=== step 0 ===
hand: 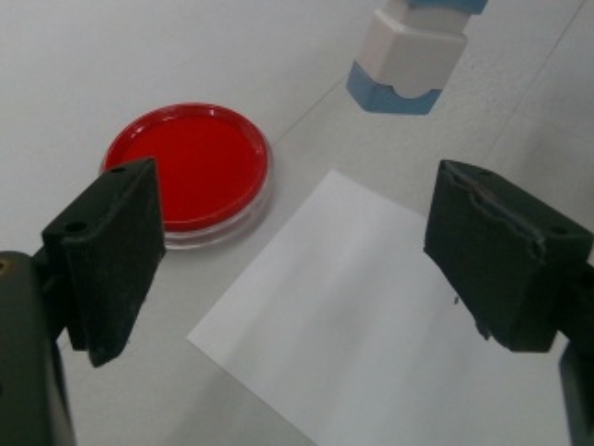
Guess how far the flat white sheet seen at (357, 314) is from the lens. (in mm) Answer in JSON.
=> {"answer_mm": 160}
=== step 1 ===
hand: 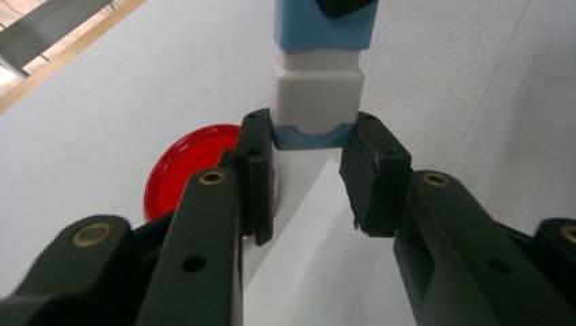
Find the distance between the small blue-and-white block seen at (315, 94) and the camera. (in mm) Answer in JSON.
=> {"answer_mm": 98}
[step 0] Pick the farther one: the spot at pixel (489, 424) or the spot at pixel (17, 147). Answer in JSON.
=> {"answer": "spot at pixel (17, 147)"}
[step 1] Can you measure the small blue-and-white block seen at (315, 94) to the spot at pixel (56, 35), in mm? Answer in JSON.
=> {"answer_mm": 1677}
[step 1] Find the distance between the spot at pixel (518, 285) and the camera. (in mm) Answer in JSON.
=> {"answer_mm": 50}
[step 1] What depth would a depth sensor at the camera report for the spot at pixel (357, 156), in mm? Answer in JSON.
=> {"answer_mm": 102}
